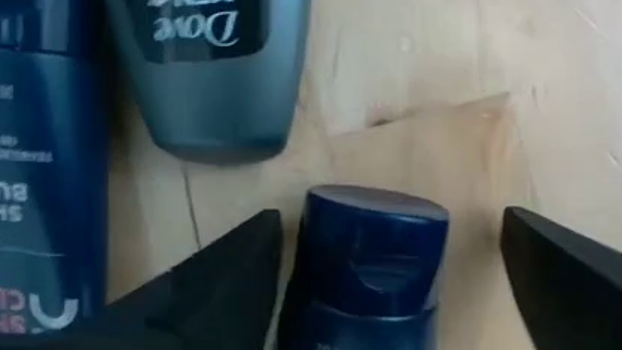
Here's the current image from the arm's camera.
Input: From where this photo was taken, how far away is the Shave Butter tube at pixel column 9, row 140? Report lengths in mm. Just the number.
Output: 98
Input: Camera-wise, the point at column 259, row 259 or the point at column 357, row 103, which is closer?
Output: point at column 259, row 259
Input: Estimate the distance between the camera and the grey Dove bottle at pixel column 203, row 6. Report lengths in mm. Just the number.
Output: 89
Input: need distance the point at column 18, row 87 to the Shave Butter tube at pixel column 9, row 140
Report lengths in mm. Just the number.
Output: 10
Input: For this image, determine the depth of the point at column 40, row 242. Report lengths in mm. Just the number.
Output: 103
